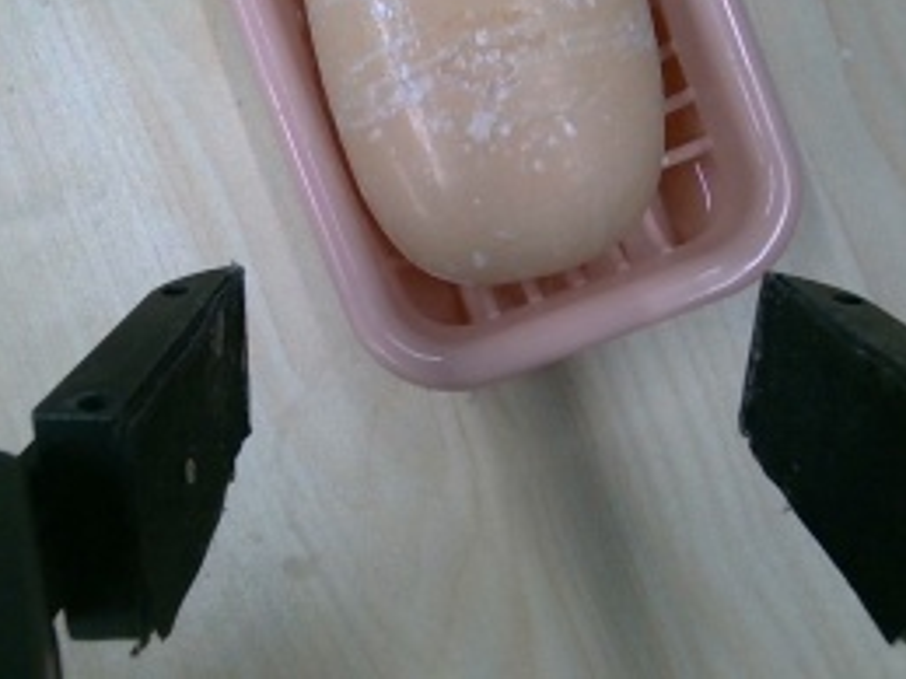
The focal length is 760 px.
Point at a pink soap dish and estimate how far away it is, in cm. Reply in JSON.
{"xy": [456, 337], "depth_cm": 13.6}
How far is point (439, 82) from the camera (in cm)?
12.4
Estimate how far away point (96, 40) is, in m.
0.171
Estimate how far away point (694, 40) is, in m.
0.137
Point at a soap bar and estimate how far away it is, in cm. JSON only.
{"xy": [480, 29], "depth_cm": 12.3}
